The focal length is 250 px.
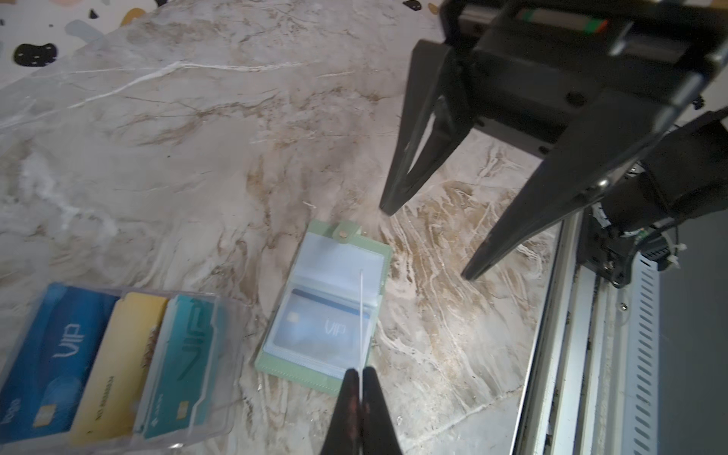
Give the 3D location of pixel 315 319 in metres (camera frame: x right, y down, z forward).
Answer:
(-0.043, 0.076, 0.259)

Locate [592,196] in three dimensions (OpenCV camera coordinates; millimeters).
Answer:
(105, -18, 116)

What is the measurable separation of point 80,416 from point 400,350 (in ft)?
0.817

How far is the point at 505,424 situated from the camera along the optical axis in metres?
0.262

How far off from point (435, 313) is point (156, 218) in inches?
12.88

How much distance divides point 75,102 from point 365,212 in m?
0.389

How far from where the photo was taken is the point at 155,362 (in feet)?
0.617

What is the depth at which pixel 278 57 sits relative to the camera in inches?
16.31

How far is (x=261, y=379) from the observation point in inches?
9.56

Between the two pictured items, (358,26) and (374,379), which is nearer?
(374,379)

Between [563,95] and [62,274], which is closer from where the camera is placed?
[563,95]

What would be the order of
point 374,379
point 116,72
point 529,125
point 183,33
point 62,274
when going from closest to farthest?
point 374,379, point 529,125, point 62,274, point 116,72, point 183,33

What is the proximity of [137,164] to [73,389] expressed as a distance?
0.230 metres

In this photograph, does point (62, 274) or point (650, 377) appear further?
point (650, 377)

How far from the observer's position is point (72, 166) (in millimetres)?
292

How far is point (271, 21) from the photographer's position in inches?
17.60

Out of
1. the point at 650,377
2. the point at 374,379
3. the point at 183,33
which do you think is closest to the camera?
the point at 374,379

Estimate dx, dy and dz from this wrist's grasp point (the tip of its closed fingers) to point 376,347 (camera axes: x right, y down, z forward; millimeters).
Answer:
(19, 55, 175)

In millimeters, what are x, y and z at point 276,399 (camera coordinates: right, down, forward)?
(-76, 139, 238)

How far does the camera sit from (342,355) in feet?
0.825

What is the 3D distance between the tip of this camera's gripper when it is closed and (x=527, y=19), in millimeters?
149

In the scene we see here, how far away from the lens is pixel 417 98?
0.414ft

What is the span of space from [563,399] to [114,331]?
42.7 centimetres

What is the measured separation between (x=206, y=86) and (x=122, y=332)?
1.069 feet

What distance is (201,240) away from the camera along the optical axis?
28.3 centimetres

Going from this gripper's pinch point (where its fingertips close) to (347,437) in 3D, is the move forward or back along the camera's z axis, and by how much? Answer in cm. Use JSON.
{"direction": "back", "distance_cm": 2.9}

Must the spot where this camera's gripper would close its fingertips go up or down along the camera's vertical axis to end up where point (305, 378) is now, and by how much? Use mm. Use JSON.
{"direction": "down", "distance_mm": 72}
